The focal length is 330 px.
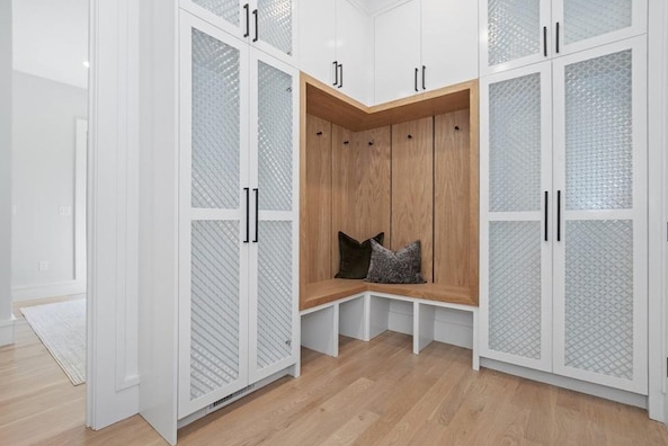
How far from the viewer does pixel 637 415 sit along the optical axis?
5.68 ft

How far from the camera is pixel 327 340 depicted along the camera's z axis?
8.17 ft

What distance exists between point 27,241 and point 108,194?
11.9 feet

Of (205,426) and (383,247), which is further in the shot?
(383,247)

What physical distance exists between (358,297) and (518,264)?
1.23m

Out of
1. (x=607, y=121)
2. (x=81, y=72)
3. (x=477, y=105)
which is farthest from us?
(x=81, y=72)

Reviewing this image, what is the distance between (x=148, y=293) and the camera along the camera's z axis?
165 centimetres

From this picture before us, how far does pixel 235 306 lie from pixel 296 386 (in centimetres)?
67

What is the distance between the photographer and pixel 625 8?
1798mm

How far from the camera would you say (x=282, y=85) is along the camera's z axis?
2.04 m

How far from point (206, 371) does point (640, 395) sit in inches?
87.9

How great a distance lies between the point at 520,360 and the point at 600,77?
1.71 meters

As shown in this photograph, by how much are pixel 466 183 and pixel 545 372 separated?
1.40 m

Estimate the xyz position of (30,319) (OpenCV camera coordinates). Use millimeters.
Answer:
(-2986, 948, 3196)

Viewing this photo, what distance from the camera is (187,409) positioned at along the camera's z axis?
1519mm

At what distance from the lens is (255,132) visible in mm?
1808

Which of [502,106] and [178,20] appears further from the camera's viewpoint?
[502,106]

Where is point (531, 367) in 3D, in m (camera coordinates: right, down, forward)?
(1.20, 0.88, 2.07)

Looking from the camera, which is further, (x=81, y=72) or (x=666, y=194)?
(x=81, y=72)

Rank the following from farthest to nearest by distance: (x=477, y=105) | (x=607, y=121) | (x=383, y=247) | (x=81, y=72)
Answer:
(x=81, y=72)
(x=383, y=247)
(x=477, y=105)
(x=607, y=121)

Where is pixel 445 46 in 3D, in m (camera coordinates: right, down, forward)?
(0.79, -1.25, 2.38)

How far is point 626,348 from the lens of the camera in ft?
5.89

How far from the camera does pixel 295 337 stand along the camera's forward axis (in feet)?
6.87
